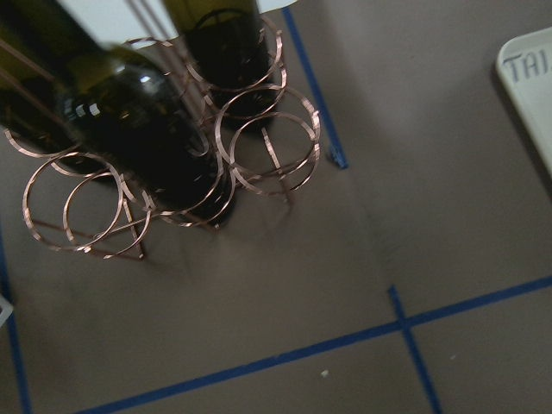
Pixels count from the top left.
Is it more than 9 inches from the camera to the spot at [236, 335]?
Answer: yep
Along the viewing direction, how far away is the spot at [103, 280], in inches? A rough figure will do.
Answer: 17 inches
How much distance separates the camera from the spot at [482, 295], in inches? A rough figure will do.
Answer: 16 inches
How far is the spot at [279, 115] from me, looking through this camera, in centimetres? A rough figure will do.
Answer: 44 centimetres
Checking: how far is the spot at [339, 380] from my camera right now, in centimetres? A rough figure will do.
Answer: 40 centimetres
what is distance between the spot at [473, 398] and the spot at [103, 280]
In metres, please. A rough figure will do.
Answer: 0.39 metres
